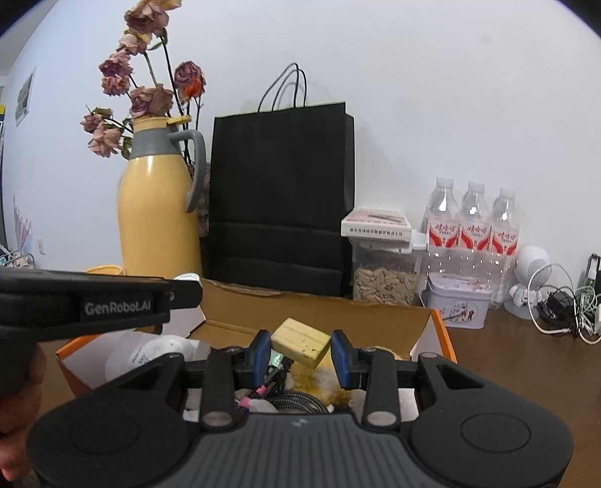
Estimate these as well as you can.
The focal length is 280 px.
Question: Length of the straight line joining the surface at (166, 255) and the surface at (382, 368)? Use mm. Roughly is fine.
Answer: 385 mm

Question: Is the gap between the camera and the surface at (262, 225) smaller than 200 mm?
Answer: no

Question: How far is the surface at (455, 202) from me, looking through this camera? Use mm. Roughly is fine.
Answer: 429 mm

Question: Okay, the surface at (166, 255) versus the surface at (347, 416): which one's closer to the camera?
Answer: the surface at (347, 416)

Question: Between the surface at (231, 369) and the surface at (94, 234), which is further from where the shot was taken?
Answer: the surface at (94, 234)

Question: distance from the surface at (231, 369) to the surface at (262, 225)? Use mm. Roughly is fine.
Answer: 404 mm

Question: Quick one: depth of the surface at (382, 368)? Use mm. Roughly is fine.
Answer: 83 mm

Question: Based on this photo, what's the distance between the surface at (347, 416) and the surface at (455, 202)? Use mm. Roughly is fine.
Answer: 479 mm

